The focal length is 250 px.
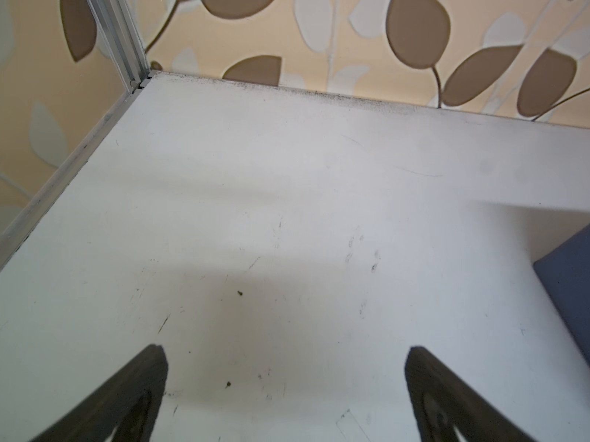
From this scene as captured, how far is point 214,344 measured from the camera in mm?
184

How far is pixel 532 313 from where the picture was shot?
22.4 centimetres

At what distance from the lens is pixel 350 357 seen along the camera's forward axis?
189 mm

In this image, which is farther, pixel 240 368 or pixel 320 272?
pixel 320 272

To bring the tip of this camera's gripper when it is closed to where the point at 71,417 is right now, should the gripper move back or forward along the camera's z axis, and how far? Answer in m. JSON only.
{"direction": "back", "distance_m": 0.035}

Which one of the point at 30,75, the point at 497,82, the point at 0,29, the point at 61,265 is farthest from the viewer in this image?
the point at 497,82

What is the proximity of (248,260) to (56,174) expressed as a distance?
0.944 ft

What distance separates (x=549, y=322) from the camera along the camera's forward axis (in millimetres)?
221

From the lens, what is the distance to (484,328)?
0.21 metres

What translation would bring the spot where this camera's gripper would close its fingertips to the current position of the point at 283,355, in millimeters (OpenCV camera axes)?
(-5, 44, 90)

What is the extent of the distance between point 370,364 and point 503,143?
0.36m

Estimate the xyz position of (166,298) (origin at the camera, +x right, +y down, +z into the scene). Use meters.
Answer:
(-0.105, 0.059, 0.198)

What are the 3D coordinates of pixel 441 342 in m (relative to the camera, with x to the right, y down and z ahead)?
(0.117, 0.091, 0.202)

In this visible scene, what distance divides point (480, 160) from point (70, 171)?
536 mm

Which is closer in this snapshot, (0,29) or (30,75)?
(0,29)

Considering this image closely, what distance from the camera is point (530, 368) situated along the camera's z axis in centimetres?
19.9

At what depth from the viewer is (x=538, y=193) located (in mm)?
309

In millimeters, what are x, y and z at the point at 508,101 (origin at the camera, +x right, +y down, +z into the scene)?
(350, -184, 416)

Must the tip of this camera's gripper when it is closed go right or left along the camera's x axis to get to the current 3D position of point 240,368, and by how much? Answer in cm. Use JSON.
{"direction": "left", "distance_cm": 3.6}

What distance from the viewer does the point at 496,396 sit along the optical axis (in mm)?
185

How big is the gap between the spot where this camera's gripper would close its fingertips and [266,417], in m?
0.10

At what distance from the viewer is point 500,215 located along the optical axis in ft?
0.93

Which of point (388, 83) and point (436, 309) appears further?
point (388, 83)

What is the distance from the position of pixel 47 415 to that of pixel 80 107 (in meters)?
0.34

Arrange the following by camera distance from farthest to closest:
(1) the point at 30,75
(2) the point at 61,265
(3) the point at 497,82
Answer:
(3) the point at 497,82 > (1) the point at 30,75 > (2) the point at 61,265

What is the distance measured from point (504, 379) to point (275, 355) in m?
0.17

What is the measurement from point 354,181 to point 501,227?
0.16 metres
